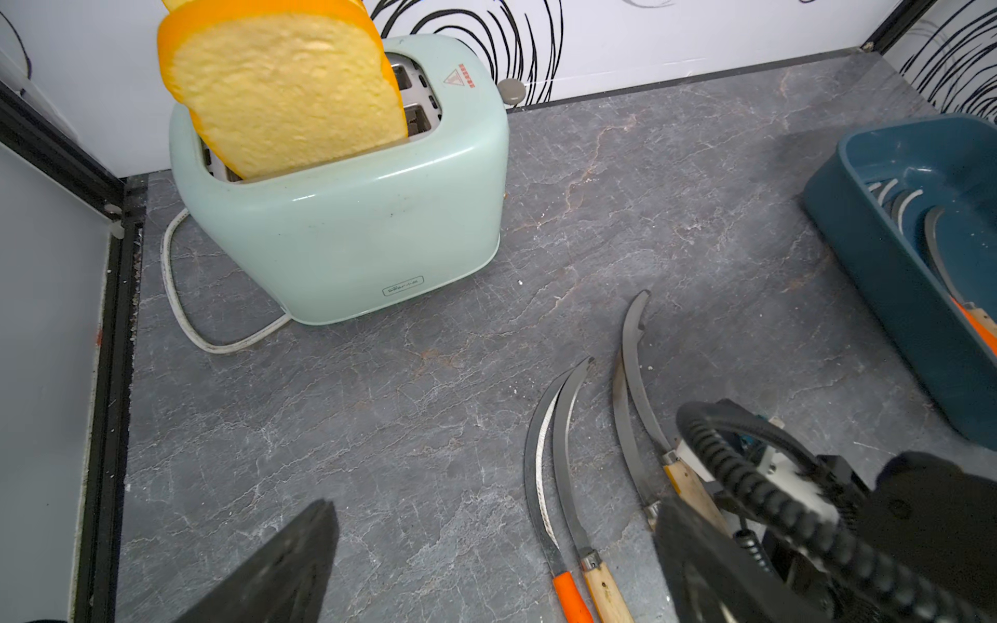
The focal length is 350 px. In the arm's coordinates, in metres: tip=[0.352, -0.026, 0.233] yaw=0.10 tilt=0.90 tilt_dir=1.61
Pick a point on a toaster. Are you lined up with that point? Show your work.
Toaster: pixel (351, 234)
Spot straight below the gripper: (474, 491)
Offset right in the picture ≈ -0.093 m
Offset up in the picture ≈ 0.155 m
Picture right, in the arm's axes = (cos(yaw), sin(yaw)) = (cos(0.10), sin(0.10)) = (0.995, 0.100)
Picture up, in the arm's axes = (-sin(yaw), cos(yaw)) = (-0.100, 0.995)
Move = offset right * picture right + offset up * picture up = -0.093 * (0.995, 0.100) + 0.155 * (-0.100, 0.995) = (-0.108, 0.145) m
New position = tip + move = (0.352, -0.026) + (-0.108, 0.145) = (0.244, 0.119) m
Length of the move = sqrt((-0.108)^2 + 0.145^2) = 0.181 m
Lined up (within 0.02 m)? 0.181 >= 0.02, so no
